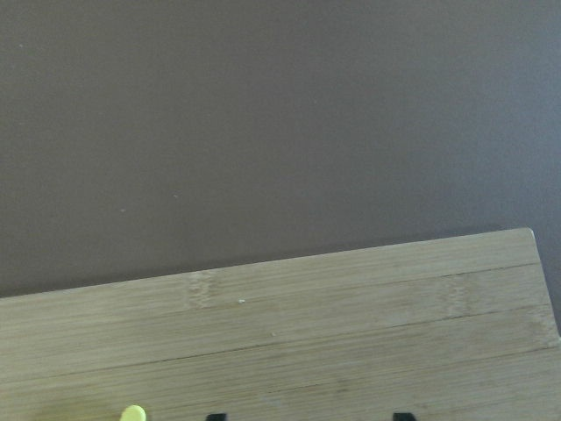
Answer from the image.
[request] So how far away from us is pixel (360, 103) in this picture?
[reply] 25.2 centimeters
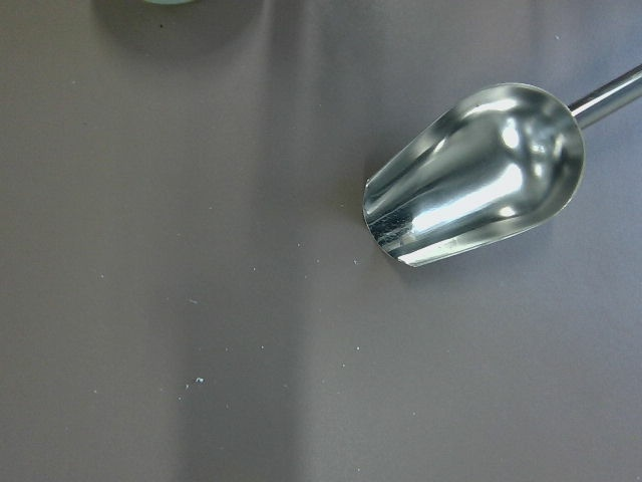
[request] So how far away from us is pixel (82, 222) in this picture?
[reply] 35.2 centimeters
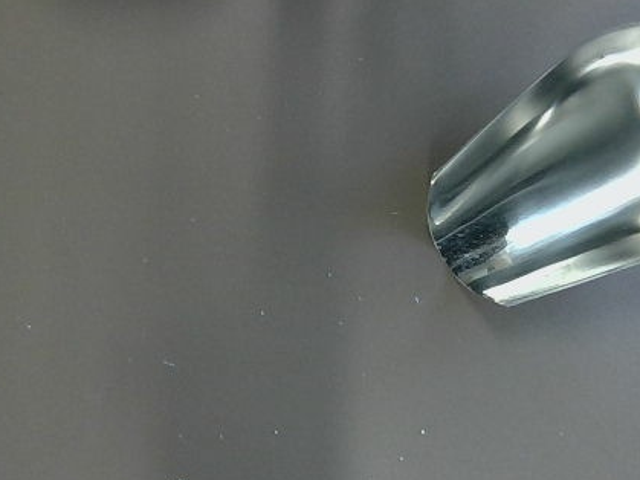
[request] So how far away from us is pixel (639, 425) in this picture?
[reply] 32.0 centimeters
